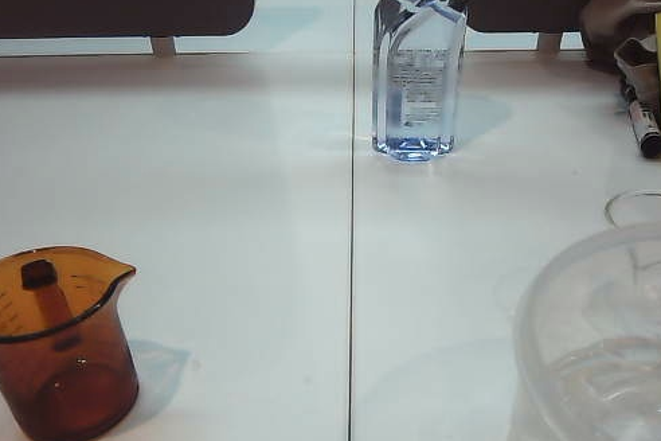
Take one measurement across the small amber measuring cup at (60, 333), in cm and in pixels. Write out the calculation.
True size ≈ 6.5 cm
Edges: (0, 389), (133, 268)
Size in pixels = √((133 − 0)² + (389 − 268)²) = 180 px
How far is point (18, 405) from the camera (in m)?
0.235
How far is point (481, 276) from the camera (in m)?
0.336
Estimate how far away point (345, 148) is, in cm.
46.6
